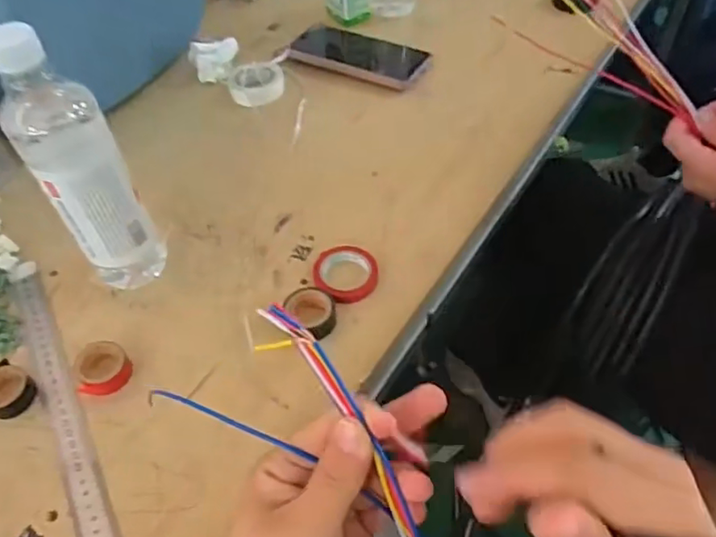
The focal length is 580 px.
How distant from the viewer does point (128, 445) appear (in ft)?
1.346

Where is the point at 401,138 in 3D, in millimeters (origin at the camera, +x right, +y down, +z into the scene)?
(45, -134, 605)

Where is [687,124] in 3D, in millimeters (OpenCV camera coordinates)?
(282, -123, 505)

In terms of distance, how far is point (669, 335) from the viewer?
2.480 feet

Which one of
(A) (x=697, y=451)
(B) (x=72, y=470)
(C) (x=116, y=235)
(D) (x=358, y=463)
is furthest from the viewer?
(A) (x=697, y=451)

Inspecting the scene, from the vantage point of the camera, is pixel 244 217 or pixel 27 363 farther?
pixel 244 217

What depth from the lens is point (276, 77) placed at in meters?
0.665

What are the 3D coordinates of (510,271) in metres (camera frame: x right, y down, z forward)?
(0.306, 0.007, 1.165)

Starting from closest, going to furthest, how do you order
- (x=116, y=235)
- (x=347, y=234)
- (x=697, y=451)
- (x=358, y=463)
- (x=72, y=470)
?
(x=358, y=463)
(x=72, y=470)
(x=116, y=235)
(x=347, y=234)
(x=697, y=451)

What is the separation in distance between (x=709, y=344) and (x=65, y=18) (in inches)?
31.78

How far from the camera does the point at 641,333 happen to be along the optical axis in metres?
0.658

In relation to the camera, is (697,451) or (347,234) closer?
(347,234)

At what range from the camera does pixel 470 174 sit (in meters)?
0.568

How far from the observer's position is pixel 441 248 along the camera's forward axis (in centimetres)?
51.4

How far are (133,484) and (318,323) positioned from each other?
0.173m

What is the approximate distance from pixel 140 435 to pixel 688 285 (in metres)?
0.667

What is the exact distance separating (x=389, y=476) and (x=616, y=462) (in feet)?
0.287

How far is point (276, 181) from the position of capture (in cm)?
58.0

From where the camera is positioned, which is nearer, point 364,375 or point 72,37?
point 364,375

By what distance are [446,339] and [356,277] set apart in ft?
2.499

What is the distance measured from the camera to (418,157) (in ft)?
1.919

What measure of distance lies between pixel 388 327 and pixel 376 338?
0.014 metres

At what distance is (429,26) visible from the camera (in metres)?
0.737
